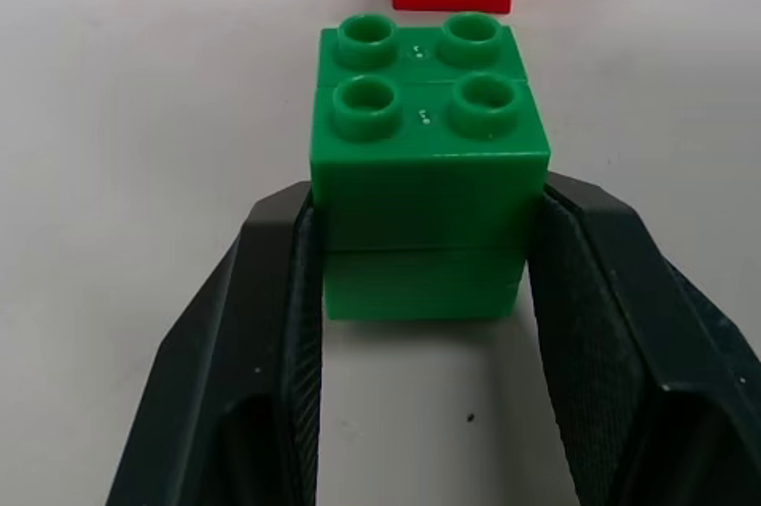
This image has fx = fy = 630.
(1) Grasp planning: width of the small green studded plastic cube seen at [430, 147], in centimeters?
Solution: approx. 3.0 centimeters
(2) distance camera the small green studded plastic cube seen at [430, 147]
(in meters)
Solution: approx. 0.082 meters
